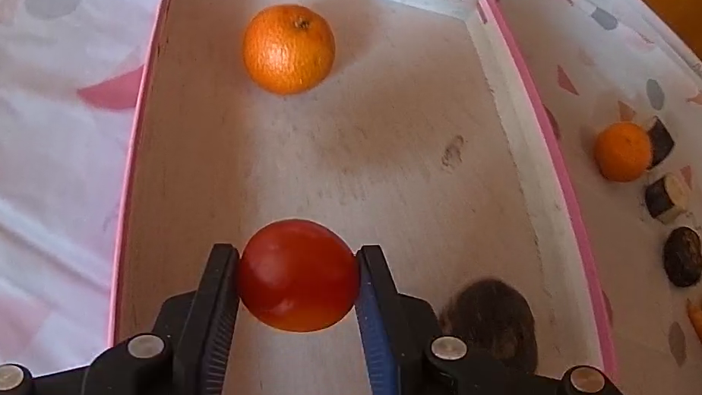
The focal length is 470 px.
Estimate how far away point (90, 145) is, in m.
0.16
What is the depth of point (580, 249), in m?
0.17
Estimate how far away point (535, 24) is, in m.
0.31
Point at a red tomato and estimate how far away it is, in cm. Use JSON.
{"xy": [299, 279], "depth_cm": 10.4}
